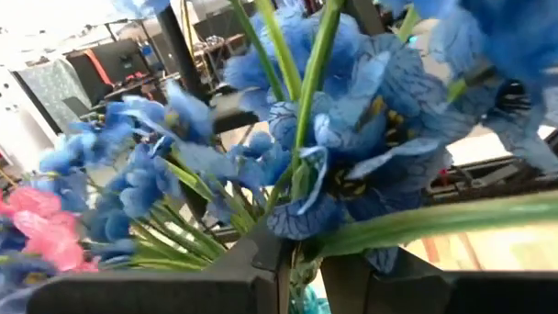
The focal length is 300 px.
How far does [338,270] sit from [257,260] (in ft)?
0.09

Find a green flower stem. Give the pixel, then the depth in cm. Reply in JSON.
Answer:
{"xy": [349, 237], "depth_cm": 7.4}

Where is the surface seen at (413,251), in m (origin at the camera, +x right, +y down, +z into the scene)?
(0.176, 0.123, 0.388)

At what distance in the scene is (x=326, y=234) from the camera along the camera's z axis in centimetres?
7.7

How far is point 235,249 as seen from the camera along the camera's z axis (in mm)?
68

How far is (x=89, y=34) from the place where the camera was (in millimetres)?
4588

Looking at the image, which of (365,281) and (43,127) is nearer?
(365,281)

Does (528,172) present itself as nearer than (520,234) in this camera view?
No

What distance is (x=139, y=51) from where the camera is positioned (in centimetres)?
364.1

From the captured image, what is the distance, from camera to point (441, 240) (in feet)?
1.27

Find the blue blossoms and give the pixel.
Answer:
(349, 164)

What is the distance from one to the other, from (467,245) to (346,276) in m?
0.38

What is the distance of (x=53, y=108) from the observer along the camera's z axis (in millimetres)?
4569

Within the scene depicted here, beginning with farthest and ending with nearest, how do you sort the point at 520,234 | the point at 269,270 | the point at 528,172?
1. the point at 528,172
2. the point at 520,234
3. the point at 269,270

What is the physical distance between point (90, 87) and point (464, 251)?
4547 mm

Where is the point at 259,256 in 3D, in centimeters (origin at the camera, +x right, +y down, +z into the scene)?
(-0.4, 2.1, 6.4)

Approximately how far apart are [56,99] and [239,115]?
5.12m

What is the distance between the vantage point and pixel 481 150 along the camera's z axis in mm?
498

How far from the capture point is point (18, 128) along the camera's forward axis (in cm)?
446.4
